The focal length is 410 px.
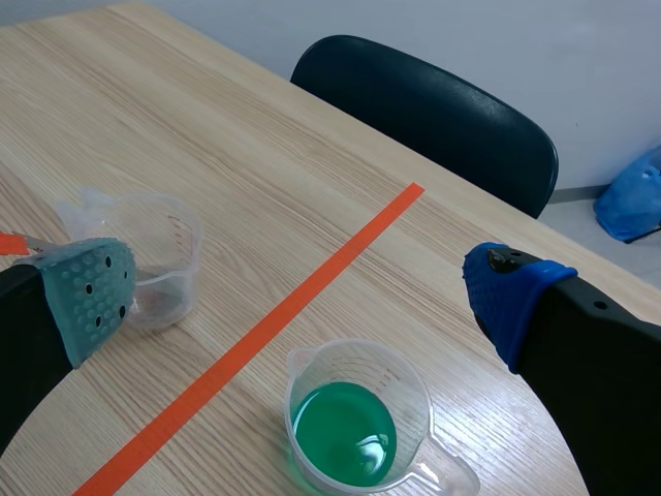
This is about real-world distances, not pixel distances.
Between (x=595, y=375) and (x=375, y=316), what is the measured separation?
1.062ft

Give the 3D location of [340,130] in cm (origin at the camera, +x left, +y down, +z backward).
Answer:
(-0.5, -16.7, -58.6)

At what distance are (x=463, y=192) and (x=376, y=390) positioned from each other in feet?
1.069

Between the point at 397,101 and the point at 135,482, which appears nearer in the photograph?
the point at 135,482

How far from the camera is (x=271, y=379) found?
336 millimetres

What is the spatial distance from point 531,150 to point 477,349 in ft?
0.981

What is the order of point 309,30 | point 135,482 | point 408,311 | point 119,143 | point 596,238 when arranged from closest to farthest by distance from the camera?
point 135,482 → point 408,311 → point 119,143 → point 309,30 → point 596,238

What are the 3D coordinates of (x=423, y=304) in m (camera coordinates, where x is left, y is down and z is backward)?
(-0.089, 0.060, -0.412)

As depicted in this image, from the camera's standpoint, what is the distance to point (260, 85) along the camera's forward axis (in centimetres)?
62.9

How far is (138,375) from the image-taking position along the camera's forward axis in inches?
12.62

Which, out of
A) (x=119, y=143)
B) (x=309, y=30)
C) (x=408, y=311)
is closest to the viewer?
(x=408, y=311)

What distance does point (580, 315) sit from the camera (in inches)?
2.95

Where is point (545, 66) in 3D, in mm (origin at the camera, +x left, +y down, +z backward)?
(-598, -512, -1142)

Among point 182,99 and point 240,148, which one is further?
point 182,99

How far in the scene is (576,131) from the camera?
139.8cm

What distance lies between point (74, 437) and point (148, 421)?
0.049m

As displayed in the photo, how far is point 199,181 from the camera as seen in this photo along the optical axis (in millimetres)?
472

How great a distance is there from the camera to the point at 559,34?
1073mm

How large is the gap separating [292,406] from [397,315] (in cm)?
15.0

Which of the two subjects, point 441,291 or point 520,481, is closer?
point 520,481

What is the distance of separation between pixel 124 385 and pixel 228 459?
0.101 meters

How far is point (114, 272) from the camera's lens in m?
0.101

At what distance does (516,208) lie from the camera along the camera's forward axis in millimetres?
549
